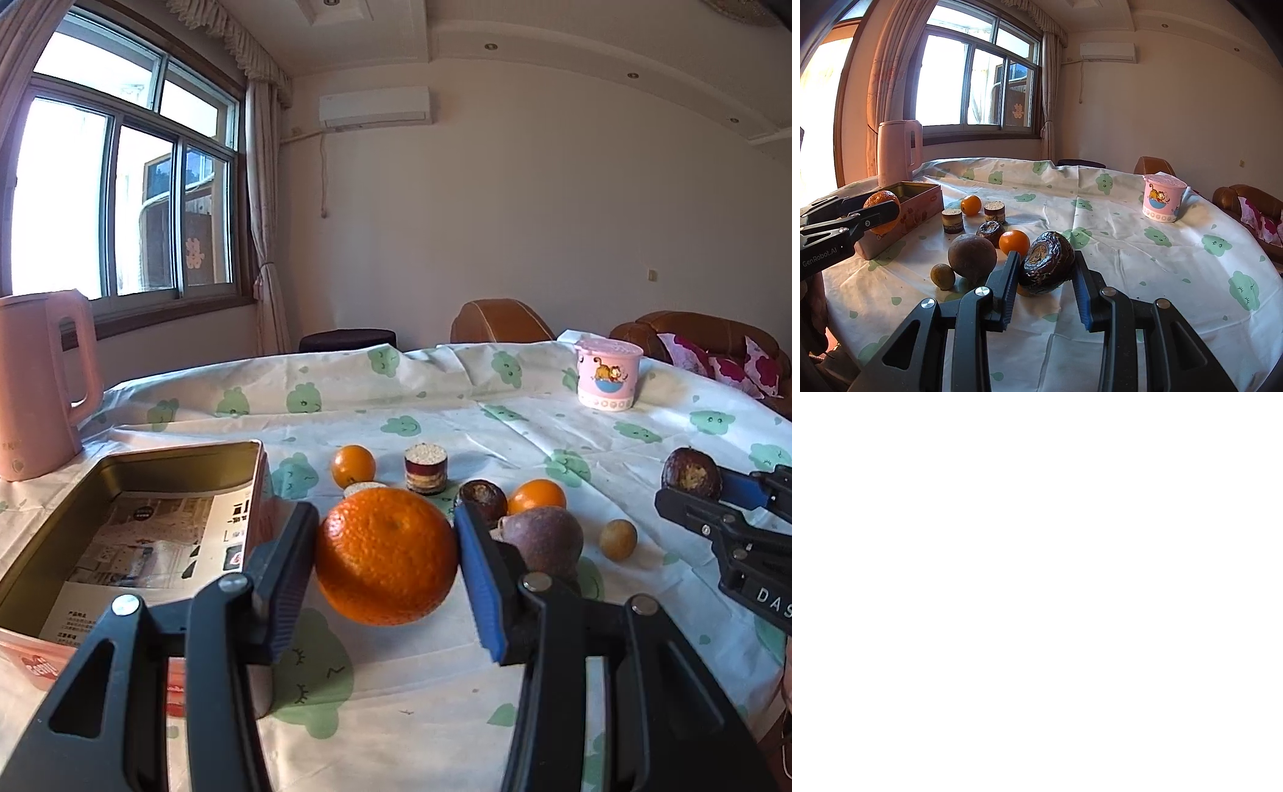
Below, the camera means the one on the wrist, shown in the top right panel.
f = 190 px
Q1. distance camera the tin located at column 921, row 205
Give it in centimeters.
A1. 26.2 cm

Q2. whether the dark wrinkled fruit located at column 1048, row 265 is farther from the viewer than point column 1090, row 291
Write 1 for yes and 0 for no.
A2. 1

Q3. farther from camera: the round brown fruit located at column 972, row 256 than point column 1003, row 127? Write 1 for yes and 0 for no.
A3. 0

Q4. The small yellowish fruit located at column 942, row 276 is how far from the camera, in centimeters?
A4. 14.6 cm

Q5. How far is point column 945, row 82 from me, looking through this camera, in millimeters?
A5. 1149 mm

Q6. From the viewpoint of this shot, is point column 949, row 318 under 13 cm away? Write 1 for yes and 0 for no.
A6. 1

